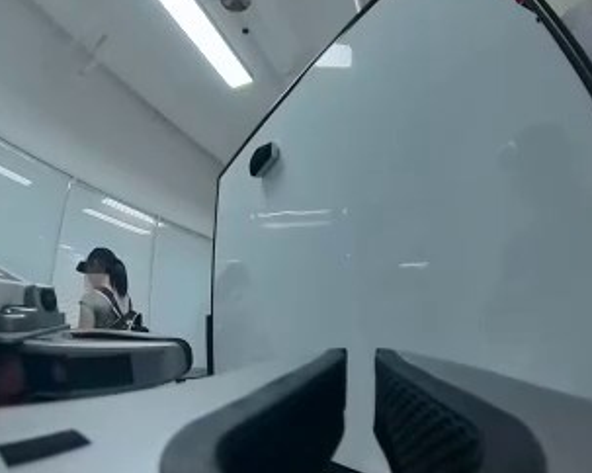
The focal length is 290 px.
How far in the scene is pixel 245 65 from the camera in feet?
6.744

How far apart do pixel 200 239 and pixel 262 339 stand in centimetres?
353.7

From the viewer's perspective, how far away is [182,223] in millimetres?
3907

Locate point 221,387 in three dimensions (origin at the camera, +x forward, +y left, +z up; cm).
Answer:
(7.5, 2.0, -4.0)

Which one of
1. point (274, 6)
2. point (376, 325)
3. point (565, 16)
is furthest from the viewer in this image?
point (274, 6)

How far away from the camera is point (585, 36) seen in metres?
0.185

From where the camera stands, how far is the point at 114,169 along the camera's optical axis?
3192 mm

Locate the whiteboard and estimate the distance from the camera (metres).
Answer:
[471, 194], 0.312 metres

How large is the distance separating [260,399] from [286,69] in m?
3.152

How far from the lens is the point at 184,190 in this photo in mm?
3930

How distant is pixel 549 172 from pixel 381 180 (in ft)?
0.830

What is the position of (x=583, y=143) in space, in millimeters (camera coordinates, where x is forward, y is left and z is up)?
(198, -283, 89)

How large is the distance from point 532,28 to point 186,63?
324.1 centimetres

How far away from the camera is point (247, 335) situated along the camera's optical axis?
0.830 m

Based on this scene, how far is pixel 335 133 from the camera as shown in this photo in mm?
575

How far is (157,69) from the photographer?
2788 millimetres

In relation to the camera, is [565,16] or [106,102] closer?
[565,16]

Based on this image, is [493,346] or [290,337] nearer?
[493,346]
